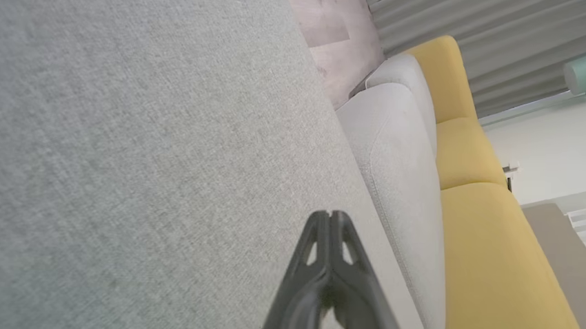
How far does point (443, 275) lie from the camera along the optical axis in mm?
937

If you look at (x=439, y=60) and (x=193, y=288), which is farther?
(x=439, y=60)

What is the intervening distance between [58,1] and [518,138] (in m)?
3.052

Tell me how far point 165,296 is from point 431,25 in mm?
3690

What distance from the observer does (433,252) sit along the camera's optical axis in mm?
825

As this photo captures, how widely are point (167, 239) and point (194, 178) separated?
3.5cm

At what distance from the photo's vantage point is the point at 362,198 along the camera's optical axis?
15.86 inches

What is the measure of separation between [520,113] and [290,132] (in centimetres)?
346.6

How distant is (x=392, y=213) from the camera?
2.100 feet

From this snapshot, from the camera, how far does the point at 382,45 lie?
3.465m

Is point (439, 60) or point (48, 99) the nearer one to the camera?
point (48, 99)

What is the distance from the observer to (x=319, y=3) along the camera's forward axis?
1860 mm

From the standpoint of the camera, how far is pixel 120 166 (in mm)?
145

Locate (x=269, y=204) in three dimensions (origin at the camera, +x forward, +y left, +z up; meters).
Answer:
(0.219, 0.015, -0.026)

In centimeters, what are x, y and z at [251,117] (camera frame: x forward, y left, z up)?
(23.6, 2.8, 3.2)

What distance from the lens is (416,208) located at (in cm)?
76.6

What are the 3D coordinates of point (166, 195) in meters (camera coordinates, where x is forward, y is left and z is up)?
(0.159, 0.057, -0.015)

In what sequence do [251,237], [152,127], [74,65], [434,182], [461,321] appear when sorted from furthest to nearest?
1. [434,182]
2. [461,321]
3. [251,237]
4. [152,127]
5. [74,65]

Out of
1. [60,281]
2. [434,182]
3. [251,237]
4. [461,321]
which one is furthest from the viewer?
[434,182]

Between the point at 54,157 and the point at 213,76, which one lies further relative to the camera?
the point at 213,76

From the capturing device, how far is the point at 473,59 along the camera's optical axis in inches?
126.24

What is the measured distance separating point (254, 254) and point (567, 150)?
258.6cm

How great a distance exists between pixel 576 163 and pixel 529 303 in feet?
5.020
